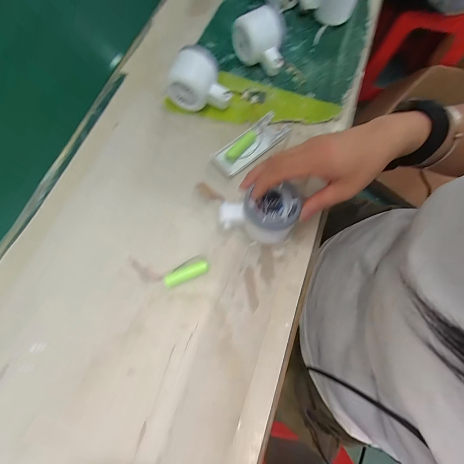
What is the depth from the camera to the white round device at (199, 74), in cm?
34.0
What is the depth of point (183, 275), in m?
0.277
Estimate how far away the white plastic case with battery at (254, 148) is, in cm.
33.8
